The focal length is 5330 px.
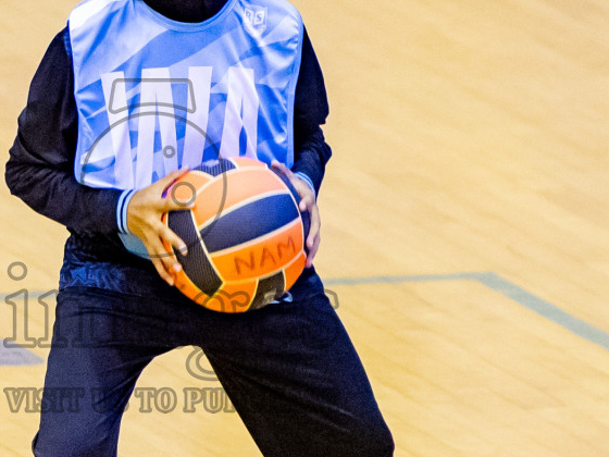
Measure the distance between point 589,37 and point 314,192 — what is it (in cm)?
1071

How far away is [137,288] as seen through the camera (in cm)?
893

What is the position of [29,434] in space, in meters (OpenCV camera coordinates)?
(-0.62, 0.47, 12.05)

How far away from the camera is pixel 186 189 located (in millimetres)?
8615

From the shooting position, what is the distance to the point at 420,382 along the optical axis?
12986 millimetres

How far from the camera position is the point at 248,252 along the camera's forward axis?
8.60 metres

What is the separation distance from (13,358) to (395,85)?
17.2 ft

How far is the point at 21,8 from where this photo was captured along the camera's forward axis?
1956cm

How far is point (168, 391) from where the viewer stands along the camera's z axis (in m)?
12.8

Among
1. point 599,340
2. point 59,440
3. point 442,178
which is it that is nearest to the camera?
point 59,440

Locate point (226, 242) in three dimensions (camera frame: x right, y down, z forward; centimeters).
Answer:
(-13, 2, 858)

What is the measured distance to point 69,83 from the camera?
8861 millimetres

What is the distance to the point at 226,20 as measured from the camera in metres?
8.90

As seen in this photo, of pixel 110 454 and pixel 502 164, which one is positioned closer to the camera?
pixel 110 454

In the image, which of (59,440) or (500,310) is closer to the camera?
(59,440)

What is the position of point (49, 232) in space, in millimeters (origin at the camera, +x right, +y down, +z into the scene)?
(-719, 11, 15002)

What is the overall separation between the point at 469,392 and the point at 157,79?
4.19 meters

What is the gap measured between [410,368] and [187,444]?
1.15 meters

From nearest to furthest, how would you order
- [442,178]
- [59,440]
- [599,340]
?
[59,440] < [599,340] < [442,178]

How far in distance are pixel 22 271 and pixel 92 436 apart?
554 cm

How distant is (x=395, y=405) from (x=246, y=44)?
3.86 metres

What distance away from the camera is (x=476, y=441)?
12.3 metres

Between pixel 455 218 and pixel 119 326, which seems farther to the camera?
pixel 455 218
